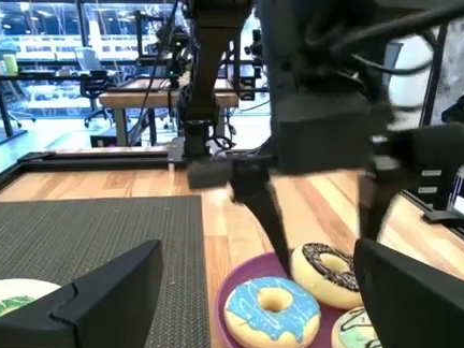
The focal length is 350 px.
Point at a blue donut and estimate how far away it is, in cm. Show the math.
Location: (289, 320)
Edges: (242, 283), (305, 327)
Size in pixels = sqrt((305 - 242)^2 + (327 - 283)^2) = 77 px
Real size: about 6.5 cm
Distance from the camera = focal length * real size / size in pixels = 350 * 6.5 / 77 = 29.5 cm
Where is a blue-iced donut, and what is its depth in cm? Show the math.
Location: (271, 306)
Edges: (225, 316), (319, 316)
Size in pixels = 319 - 225 = 94 px
Real size: about 7.8 cm
Distance from the camera = focal length * real size / size in pixels = 350 * 7.8 / 94 = 29.0 cm
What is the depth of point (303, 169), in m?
0.183
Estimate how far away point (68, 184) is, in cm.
65.4
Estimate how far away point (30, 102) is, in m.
4.035
